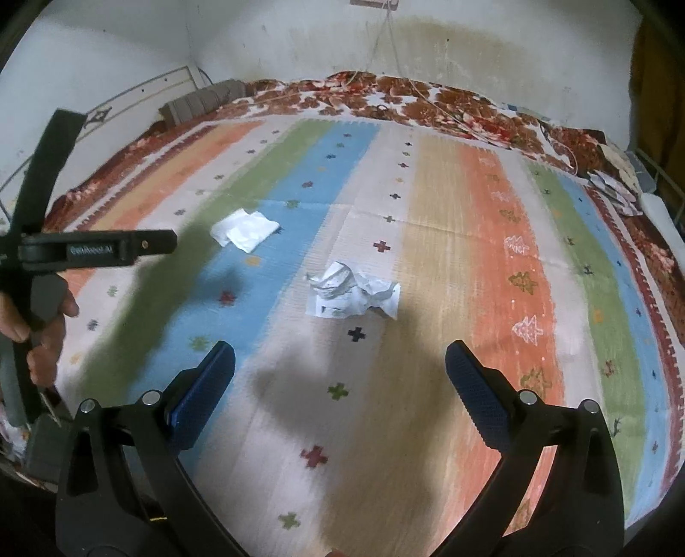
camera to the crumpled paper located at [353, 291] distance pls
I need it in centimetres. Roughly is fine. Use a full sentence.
The depth of the crumpled paper located at [353, 291] is 26 centimetres.
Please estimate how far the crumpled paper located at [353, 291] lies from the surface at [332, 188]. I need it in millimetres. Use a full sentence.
A straight line from the crumpled paper located at [353, 291] to the surface at [332, 188] would be 207 millimetres long.
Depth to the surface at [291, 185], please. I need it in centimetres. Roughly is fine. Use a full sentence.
The camera sees the surface at [291, 185] at a depth of 42 centimetres.
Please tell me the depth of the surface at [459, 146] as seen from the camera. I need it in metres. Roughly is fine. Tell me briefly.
The surface at [459, 146] is at a depth of 0.55 metres.
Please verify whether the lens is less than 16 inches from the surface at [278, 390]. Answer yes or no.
yes
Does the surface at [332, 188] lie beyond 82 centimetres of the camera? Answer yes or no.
no
